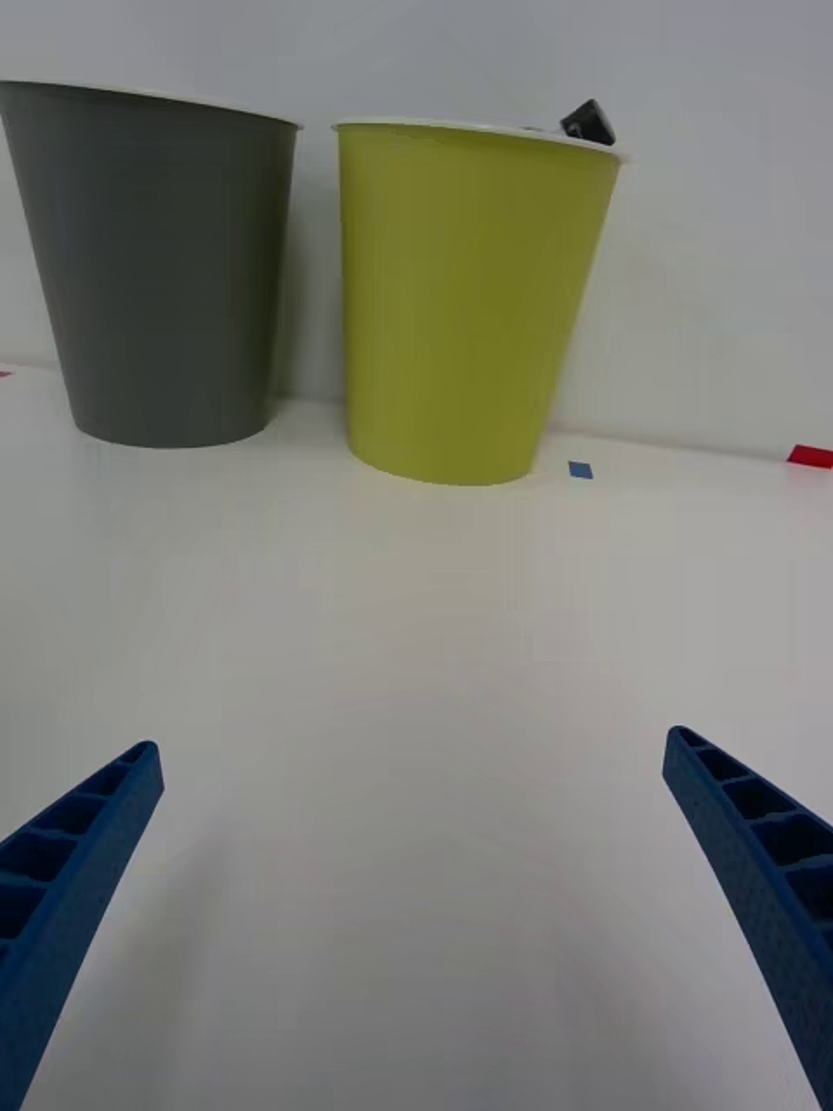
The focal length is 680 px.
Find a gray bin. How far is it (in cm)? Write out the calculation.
Position in the image: (160, 261)
Edge pixels: (113, 439), (149, 95)
Size in the image = sqrt((149 - 113)^2 + (439 - 95)^2) = 346 px
Physical size: about 23.0 cm
Depth = focal length * physical size / size in the image = 680 * 23.0 / 346 = 45.2 cm
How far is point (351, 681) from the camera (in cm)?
29.7
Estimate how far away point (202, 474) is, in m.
0.483
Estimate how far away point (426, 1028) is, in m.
0.175
